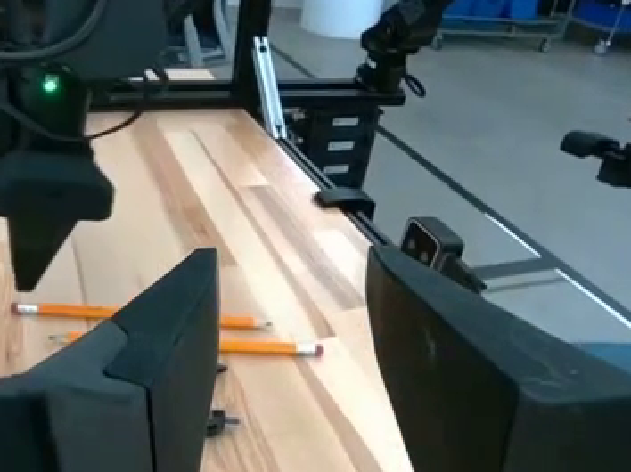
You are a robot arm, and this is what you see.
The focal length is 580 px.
Prompt: Left or right: where is the orange pencil @ x=70, y=310 relative to the jaws?
Response: Left.

Prompt: In the direction the gripper is pointing, how far off is the orange pencil @ x=70, y=310? A rough figure will do.
Response: 266 millimetres.

Prompt: What's the image-vertical offset of the orange pencil @ x=70, y=310 from the gripper's line in the wrist camera? A rough figure will do.
Response: 184 millimetres down.

